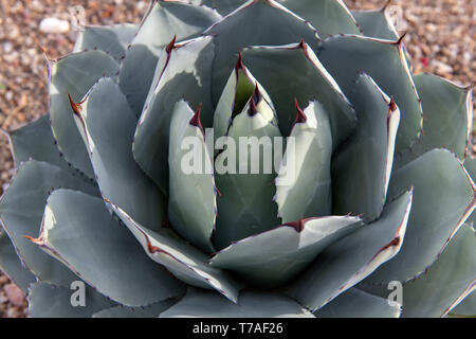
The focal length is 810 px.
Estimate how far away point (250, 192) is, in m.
0.497
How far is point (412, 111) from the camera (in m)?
0.512
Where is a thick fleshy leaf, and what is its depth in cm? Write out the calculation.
Pixel: (163, 100)
Edge pixels: (145, 172), (199, 38)
Apparent size = √((199 - 145)² + (172 - 38)²) = 144 px
Real size ≈ 9.2 cm
Depth = focal length × real size / apparent size = 810 × 9.2 / 144 = 51.7 cm
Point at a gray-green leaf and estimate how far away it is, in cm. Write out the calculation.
Pixel: (236, 310)
Edge pixels: (161, 314), (313, 316)
Apparent size = √((313 - 161)² + (316 - 314)²) = 152 px
Real size ≈ 9.4 cm
Depth = focal length × real size / apparent size = 810 × 9.4 / 152 = 50.1 cm
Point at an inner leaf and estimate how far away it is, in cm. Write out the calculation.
Pixel: (242, 92)
Edge pixels: (233, 118), (245, 73)
Apparent size = √((245 - 233)² + (118 - 73)²) = 47 px
Real size ≈ 2.9 cm
Depth = focal length × real size / apparent size = 810 × 2.9 / 47 = 50.0 cm
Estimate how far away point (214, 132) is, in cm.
50.8
